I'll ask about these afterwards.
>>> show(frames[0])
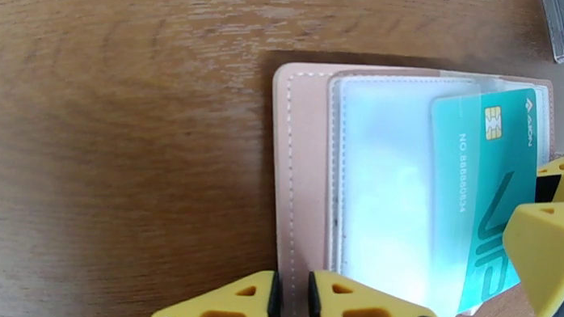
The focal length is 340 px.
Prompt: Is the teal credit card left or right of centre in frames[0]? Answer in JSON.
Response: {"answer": "right"}

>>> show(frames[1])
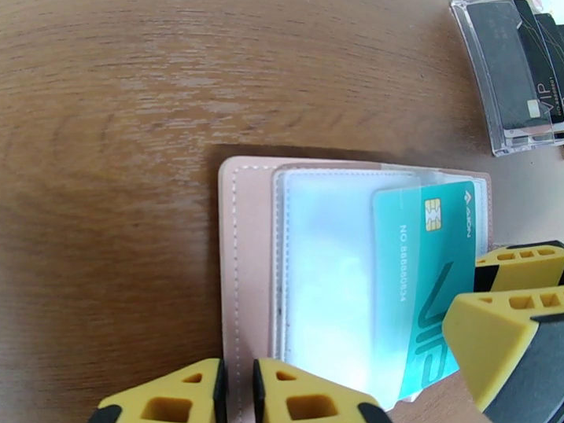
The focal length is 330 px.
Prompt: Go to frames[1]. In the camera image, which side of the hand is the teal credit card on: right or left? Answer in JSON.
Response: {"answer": "right"}

